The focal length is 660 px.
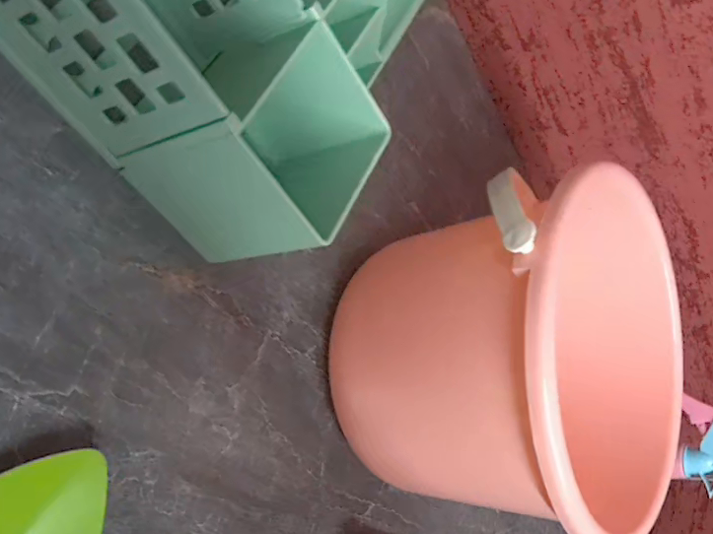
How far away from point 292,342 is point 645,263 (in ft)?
0.794

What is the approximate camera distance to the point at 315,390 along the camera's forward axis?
438 mm

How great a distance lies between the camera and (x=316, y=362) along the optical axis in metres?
0.441

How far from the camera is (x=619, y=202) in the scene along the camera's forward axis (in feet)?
1.316

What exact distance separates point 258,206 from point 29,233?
0.096 metres

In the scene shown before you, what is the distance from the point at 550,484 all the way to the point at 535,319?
76 millimetres

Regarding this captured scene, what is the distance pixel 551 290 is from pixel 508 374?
4.7cm

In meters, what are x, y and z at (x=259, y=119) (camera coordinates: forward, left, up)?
(0.418, 0.050, 0.075)

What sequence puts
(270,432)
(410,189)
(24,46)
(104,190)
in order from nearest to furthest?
1. (24,46)
2. (104,190)
3. (270,432)
4. (410,189)

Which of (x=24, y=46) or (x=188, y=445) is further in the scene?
(x=188, y=445)

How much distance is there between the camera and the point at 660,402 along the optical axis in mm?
439

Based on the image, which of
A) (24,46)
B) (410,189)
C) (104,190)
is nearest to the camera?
(24,46)

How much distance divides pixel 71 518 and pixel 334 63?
0.235 meters

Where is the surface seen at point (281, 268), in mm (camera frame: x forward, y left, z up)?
(431, 41, -4)

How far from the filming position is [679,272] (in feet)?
2.255

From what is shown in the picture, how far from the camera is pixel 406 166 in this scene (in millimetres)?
530

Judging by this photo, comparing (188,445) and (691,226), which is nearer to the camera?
(188,445)

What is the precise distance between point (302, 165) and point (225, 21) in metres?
0.078

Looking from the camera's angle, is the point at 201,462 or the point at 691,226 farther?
the point at 691,226

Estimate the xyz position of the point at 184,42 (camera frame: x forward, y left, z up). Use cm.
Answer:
(39.5, 8.3, 10.5)

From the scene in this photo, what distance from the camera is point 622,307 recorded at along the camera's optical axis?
457 millimetres

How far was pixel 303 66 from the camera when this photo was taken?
1.227 feet

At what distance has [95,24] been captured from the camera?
0.301 m
